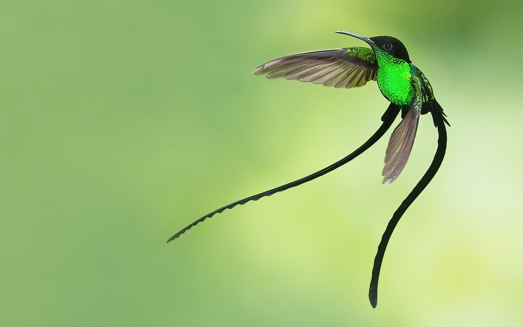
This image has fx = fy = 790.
Q1. Let me know the depth of the green hummingbird @ (x=392, y=88). Give it in centimetres.
A1. approximately 38.5 cm

